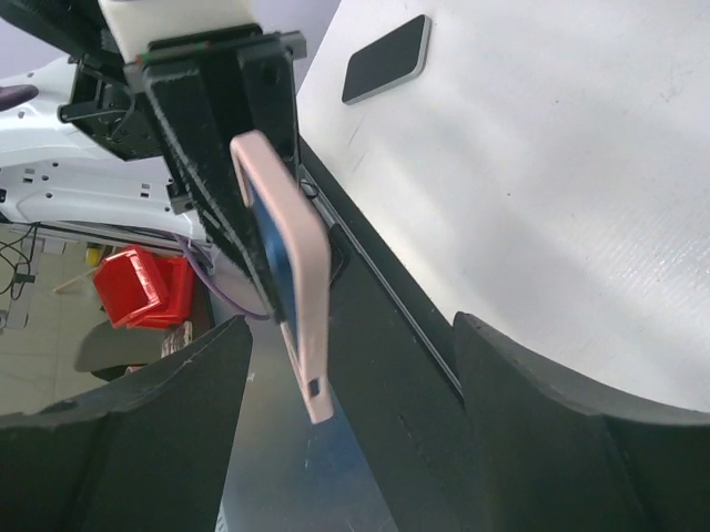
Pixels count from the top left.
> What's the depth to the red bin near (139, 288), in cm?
81.6 cm.
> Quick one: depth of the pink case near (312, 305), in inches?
The camera is 5.9 in from the pink case near (312, 305).
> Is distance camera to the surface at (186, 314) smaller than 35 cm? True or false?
False
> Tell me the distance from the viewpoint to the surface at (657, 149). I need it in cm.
Roughly 27.9 cm.
